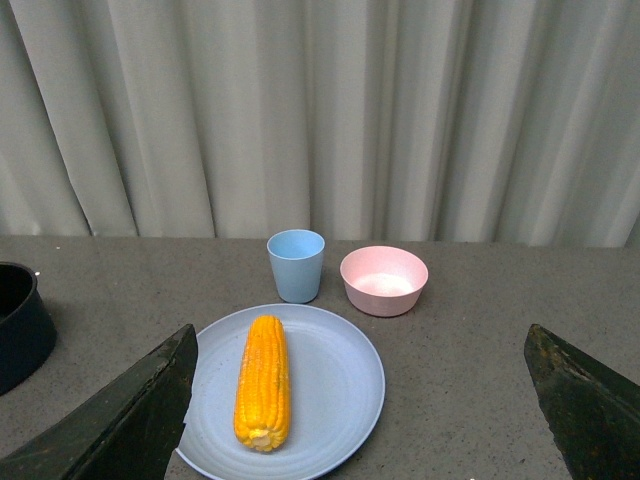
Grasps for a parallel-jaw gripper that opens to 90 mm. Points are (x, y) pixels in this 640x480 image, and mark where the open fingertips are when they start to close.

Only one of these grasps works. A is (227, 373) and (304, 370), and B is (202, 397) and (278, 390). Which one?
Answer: A

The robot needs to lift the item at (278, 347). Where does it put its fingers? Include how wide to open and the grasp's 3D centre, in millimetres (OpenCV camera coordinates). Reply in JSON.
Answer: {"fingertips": [[231, 381], [299, 377]], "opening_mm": 70, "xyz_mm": [-57, 140, 413]}

